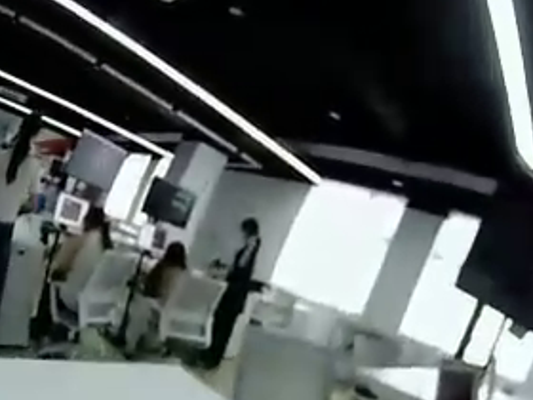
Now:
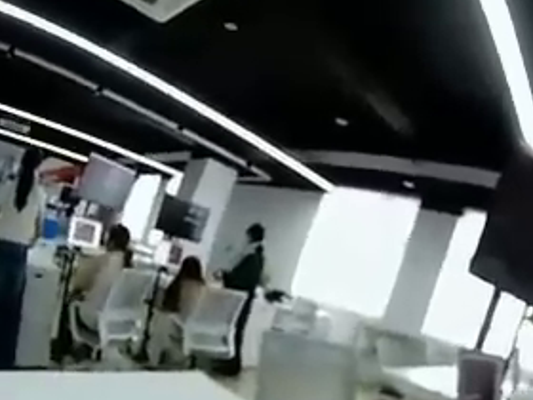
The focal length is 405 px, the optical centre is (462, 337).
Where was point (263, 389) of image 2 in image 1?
[241, 385]
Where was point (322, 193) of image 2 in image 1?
[310, 185]
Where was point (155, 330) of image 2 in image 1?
[134, 314]
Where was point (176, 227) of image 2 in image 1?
[162, 211]
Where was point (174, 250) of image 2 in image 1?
[158, 234]
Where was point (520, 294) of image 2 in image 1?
[503, 308]
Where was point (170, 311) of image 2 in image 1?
[150, 296]
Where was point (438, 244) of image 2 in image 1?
[421, 245]
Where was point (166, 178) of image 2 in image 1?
[156, 158]
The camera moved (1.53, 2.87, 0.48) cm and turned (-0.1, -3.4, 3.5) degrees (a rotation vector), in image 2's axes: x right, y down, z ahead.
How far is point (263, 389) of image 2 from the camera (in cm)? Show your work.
Same point in image 1: (241, 385)
Lens distortion: too large to triangulate
Depth: about 143.8 cm
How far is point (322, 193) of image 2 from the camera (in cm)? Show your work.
Same point in image 1: (310, 185)
Lens distortion: too large to triangulate
Depth: about 553.9 cm
